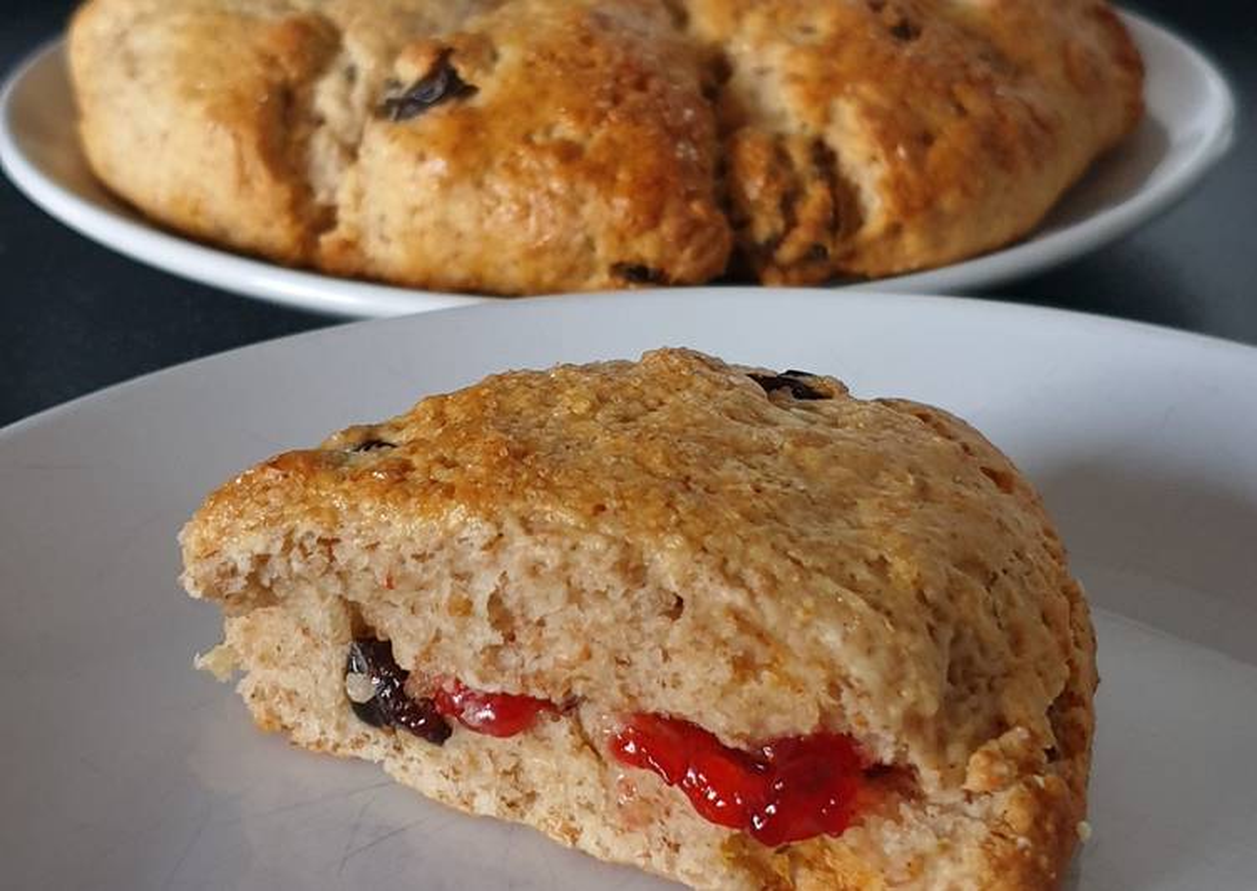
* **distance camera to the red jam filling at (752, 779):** 21.8 cm.
